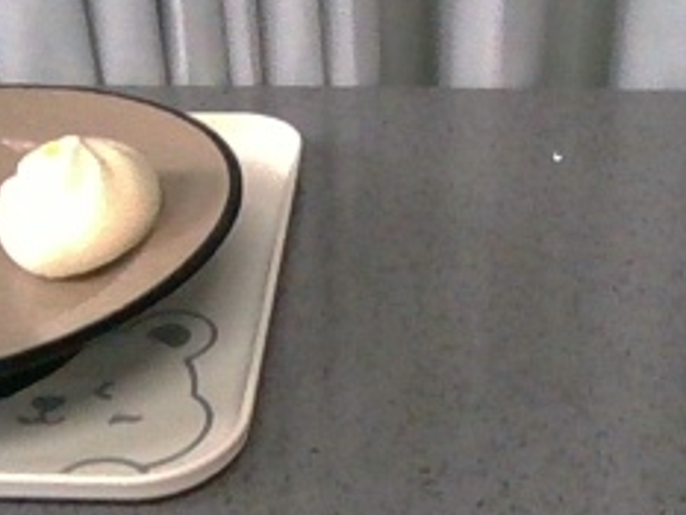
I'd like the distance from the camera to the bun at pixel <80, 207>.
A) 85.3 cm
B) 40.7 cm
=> B
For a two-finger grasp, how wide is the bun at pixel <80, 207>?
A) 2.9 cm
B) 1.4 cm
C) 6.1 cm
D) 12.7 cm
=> C
